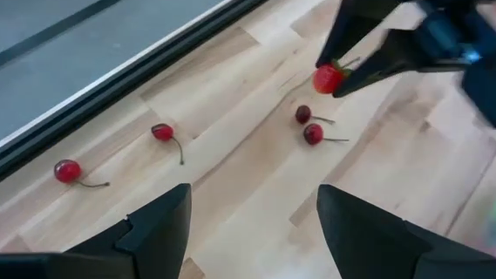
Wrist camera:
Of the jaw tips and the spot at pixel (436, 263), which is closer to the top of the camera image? the jaw tips
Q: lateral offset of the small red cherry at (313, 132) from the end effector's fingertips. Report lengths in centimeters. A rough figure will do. 8 cm right
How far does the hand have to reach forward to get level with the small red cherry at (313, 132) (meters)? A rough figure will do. 0.21 m
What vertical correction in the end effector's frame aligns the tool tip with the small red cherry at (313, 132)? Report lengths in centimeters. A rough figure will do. 4 cm down
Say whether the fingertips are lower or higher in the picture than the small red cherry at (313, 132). lower
